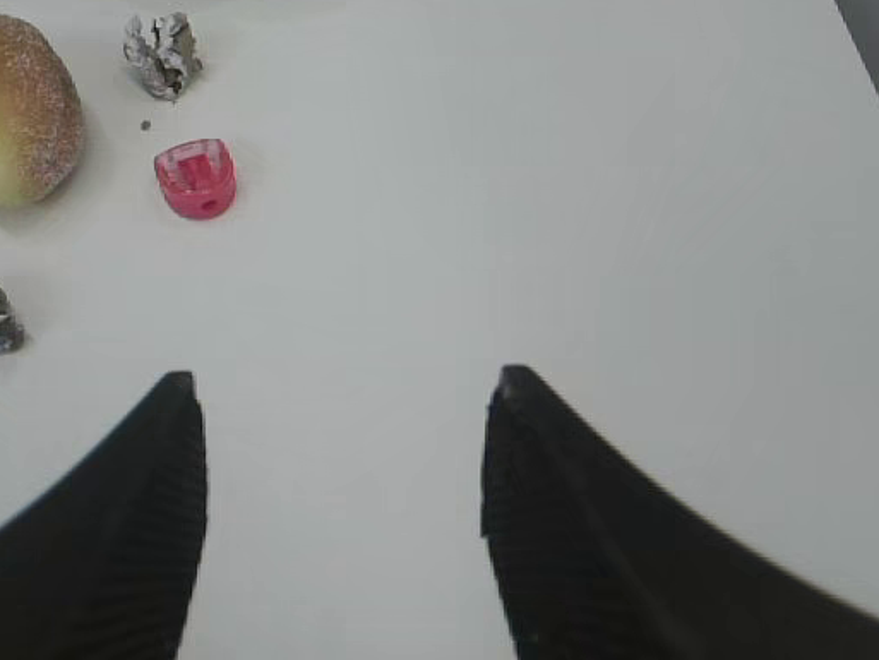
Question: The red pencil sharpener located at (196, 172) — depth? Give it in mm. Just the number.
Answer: 407

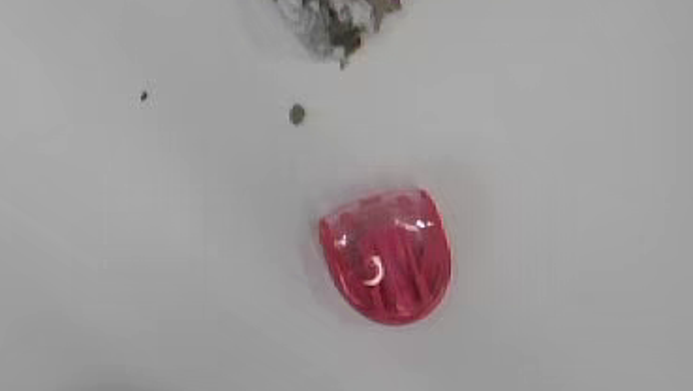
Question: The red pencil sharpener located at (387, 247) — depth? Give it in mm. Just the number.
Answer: 282

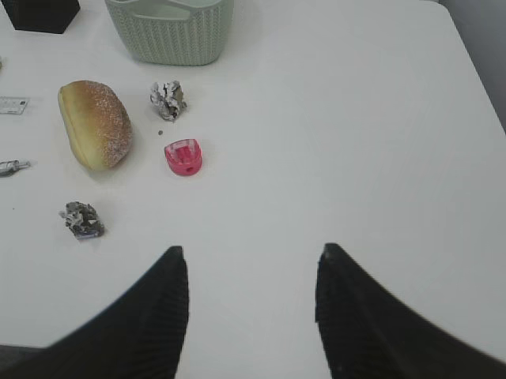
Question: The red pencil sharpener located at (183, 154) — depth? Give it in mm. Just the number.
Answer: 407

